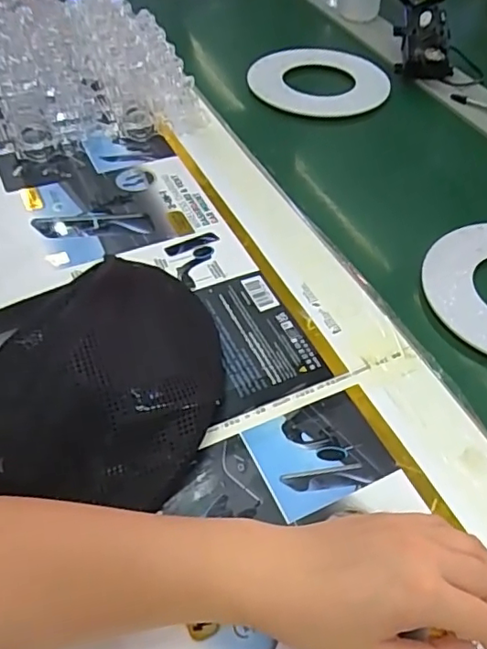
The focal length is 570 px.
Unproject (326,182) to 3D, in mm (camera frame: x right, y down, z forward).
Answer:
(121, -201, 817)

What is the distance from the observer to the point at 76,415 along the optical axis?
0.409 meters

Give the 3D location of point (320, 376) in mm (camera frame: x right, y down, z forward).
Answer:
(64, 43, 452)

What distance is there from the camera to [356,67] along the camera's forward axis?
830 mm

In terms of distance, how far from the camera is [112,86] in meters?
0.729

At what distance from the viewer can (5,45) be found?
2.184ft

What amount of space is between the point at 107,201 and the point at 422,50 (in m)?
0.512

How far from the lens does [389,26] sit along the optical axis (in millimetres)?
968

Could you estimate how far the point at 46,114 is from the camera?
0.667 m

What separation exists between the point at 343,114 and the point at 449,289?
353mm

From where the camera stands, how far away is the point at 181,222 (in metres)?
0.592

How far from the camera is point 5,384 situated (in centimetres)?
42.8

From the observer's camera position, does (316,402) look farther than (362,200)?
No

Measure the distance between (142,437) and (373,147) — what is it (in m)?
0.531

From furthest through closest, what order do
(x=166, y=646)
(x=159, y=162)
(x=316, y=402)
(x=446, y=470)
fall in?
(x=159, y=162) > (x=316, y=402) > (x=446, y=470) > (x=166, y=646)

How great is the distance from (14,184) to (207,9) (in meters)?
0.690

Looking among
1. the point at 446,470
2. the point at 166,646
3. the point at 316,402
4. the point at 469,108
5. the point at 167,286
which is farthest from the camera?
the point at 469,108

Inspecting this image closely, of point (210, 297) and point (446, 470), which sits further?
point (210, 297)

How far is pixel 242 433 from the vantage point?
41.5cm

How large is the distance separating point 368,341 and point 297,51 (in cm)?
58.5

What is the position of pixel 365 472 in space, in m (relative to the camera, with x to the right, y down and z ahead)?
(0.087, 0.105, 0.389)

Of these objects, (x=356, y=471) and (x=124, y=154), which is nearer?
(x=356, y=471)

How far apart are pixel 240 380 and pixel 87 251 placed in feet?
0.701
